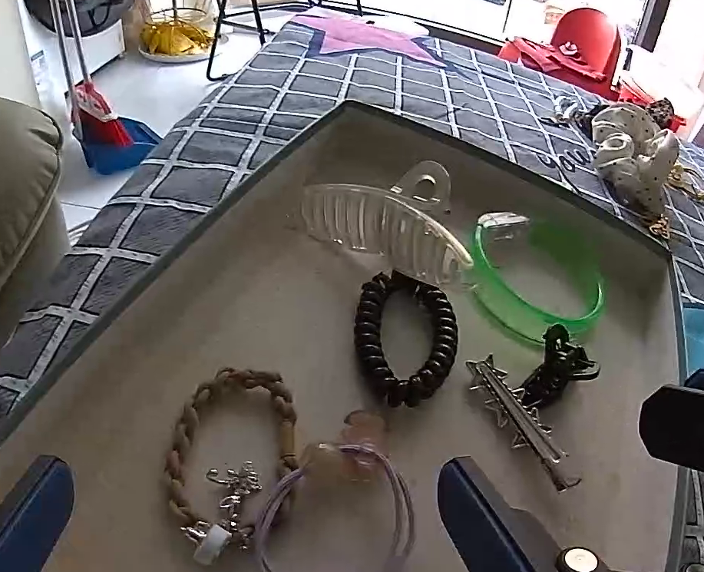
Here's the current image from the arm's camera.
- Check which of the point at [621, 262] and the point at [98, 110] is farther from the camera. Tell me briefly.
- Probably the point at [98, 110].
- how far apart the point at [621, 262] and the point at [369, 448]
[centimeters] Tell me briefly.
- I get 18.7 cm.
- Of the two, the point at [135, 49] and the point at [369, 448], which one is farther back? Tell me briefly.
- Probably the point at [135, 49].
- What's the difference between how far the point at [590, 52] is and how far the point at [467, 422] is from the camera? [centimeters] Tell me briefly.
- Depth difference is 133.4 cm.
